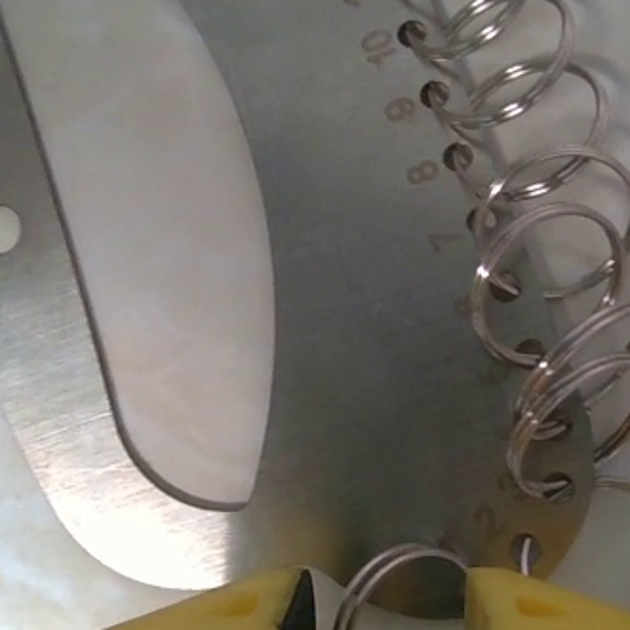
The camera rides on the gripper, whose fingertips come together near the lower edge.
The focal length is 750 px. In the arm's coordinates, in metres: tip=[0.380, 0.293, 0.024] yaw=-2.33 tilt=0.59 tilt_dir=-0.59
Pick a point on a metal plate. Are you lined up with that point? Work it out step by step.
Metal plate: pixel (389, 410)
Where the gripper would land: (396, 584)
Gap right in the picture ≈ 0.000 m
Gap up in the picture ≈ 0.025 m
Picture right, in the arm's axes = (cos(yaw), sin(yaw)) = (cos(-2.33), sin(-2.33)) = (-0.688, -0.725)
Picture up, in the arm's axes = (-sin(yaw), cos(yaw)) = (0.725, -0.688)
Move = gap right * picture right + gap up * picture up = 0.000 * (-0.688, -0.725) + 0.025 * (0.725, -0.688) = (0.018, -0.017) m
Target = tip + move = (0.380, 0.293) + (0.018, -0.017) = (0.398, 0.276) m
Distance to move = sqrt(0.018^2 + (-0.017)^2) = 0.025 m
Lined up (within 0.02 m)? 0.025 >= 0.02, so no
